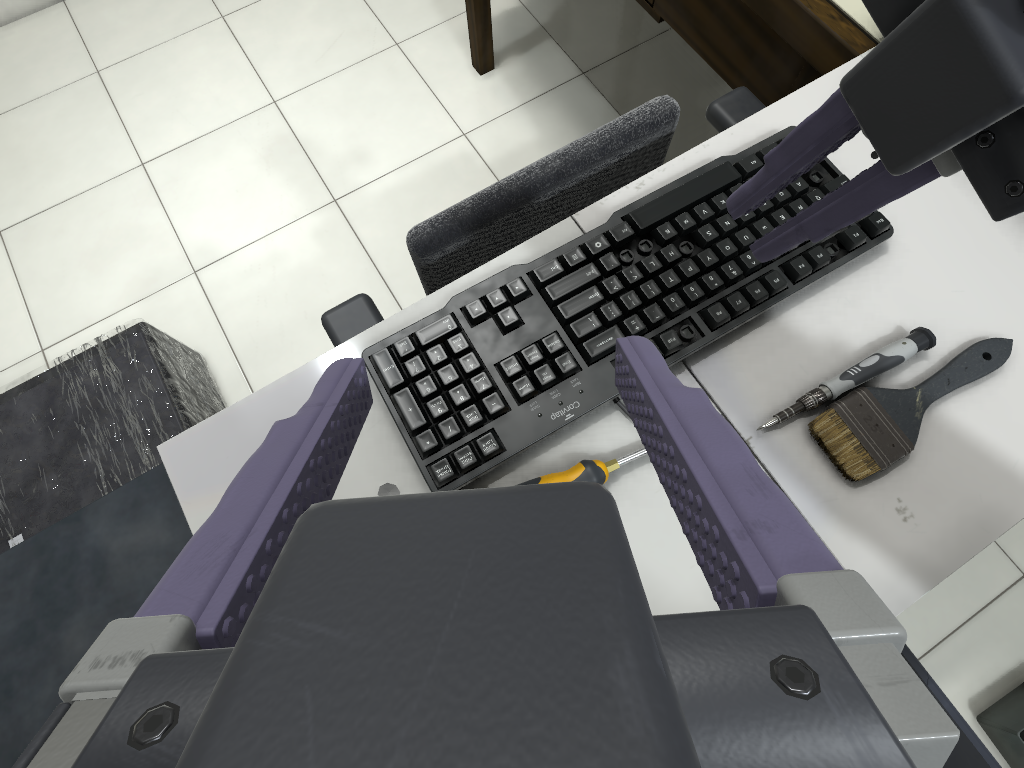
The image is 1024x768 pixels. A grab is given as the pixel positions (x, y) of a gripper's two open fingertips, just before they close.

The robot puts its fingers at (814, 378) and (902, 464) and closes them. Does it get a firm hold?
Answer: Yes

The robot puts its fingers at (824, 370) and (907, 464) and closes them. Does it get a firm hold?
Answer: Yes

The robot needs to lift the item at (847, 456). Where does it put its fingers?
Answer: [[856, 346], [933, 434]]

